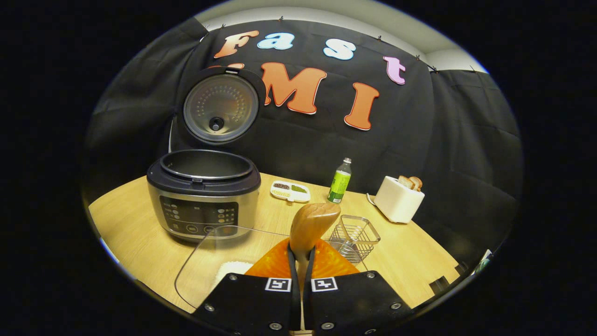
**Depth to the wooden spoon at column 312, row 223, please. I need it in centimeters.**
~9.8 centimetres

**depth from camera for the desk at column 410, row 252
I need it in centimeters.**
~28.6 centimetres

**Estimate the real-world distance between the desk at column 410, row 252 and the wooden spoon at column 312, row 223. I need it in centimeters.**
~43.4 centimetres

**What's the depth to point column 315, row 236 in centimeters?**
~10.2 centimetres

